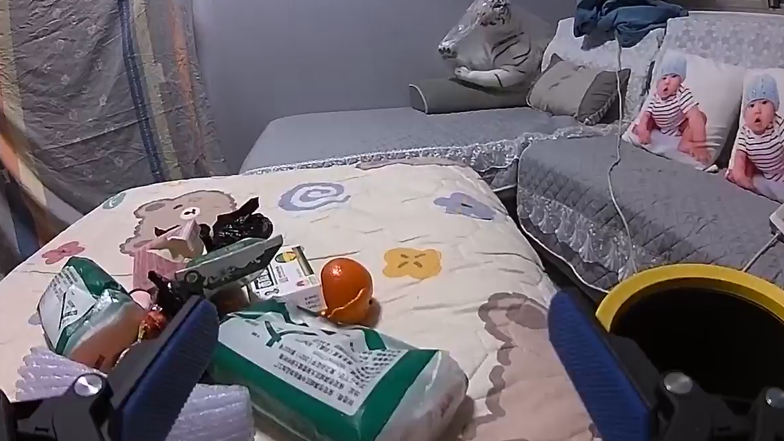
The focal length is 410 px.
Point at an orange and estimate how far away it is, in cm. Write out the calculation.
Pixel: (347, 281)
Edges: (322, 290), (372, 290)
Apparent span = 372 − 322 = 50 px
Actual span ≈ 4.1 cm
Depth = focal length × actual span / apparent span = 410 × 4.1 / 50 = 33.6 cm
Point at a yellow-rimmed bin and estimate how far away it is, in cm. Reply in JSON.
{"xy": [723, 327], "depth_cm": 32.5}
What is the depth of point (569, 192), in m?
1.045
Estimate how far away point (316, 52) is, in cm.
209.6
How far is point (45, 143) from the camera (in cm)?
141.6
